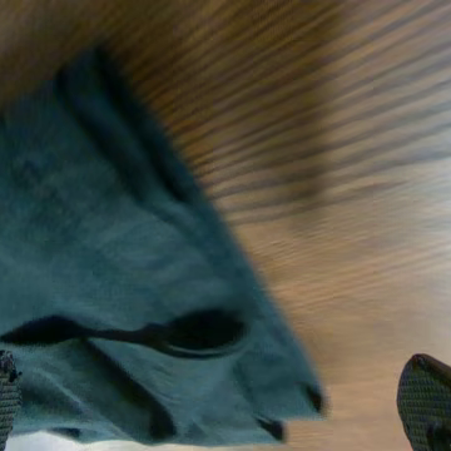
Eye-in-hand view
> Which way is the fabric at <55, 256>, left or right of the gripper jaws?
Easy: left.
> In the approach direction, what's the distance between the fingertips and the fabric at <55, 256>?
69 millimeters ahead.
